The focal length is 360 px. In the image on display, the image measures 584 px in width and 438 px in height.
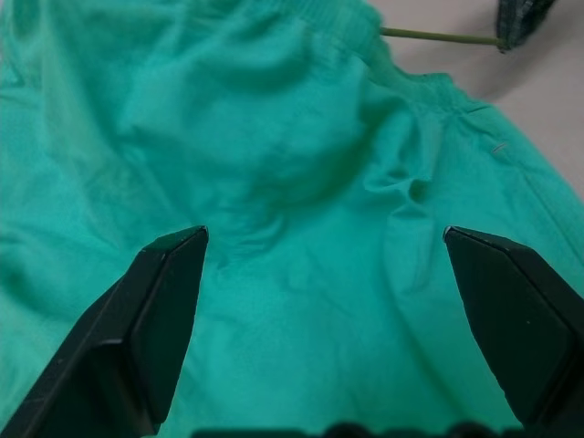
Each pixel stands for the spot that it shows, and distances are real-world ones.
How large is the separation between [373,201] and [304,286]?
0.192 feet

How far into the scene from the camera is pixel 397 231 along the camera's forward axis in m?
0.187

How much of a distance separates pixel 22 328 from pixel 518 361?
227 millimetres

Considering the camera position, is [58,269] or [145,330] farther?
[58,269]

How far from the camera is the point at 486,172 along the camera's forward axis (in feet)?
0.680

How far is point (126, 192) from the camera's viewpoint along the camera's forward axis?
17.9cm

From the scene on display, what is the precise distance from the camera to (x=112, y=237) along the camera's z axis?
190 mm

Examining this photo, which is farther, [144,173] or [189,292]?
[144,173]

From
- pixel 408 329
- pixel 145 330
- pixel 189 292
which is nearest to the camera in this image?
pixel 145 330

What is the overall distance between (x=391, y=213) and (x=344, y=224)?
0.083 ft

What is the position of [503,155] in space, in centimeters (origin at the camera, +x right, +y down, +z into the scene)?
(12.4, -4.0, 20.9)

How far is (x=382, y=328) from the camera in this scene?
176 millimetres

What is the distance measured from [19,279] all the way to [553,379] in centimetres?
24.3

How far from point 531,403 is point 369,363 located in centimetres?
10.7

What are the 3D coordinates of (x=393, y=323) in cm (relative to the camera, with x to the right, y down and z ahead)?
(4.9, 4.9, 17.5)

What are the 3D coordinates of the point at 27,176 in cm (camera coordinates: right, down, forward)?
(-15.7, -2.8, 21.1)

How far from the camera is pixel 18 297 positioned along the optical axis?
197 mm

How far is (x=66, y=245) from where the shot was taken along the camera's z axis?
20.1 centimetres

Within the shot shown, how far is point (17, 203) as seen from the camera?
0.211m

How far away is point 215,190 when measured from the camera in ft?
0.591

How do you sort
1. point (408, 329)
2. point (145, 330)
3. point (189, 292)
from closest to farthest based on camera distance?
point (145, 330) < point (189, 292) < point (408, 329)

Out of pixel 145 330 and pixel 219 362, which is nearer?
pixel 145 330

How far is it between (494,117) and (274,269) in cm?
16.3
